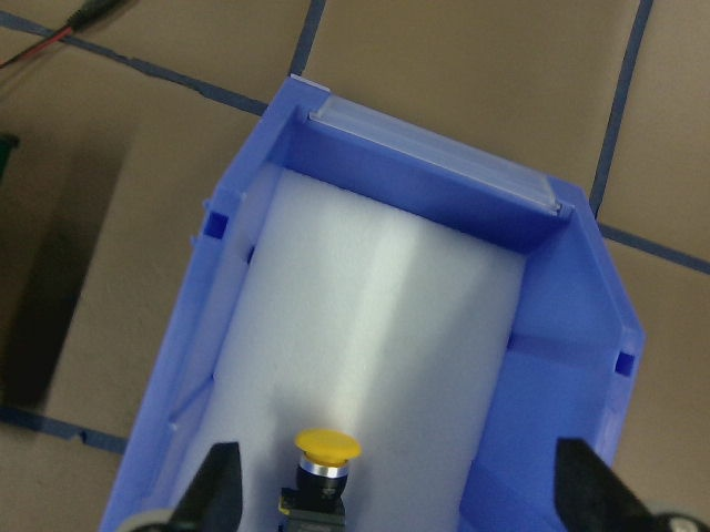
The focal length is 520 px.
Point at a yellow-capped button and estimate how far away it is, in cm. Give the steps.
Position in the image: (328, 448)
Edge pixels: (296, 442), (359, 452)
Apparent size = √((359 - 296)² + (452 - 442)²) = 64 px
Real size ≈ 3.6 cm
Distance = focal length × real size / apparent size = 520 × 3.6 / 64 = 29.2 cm
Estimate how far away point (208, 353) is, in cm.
26.0
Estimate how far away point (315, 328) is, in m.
0.323
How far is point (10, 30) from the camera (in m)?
0.339
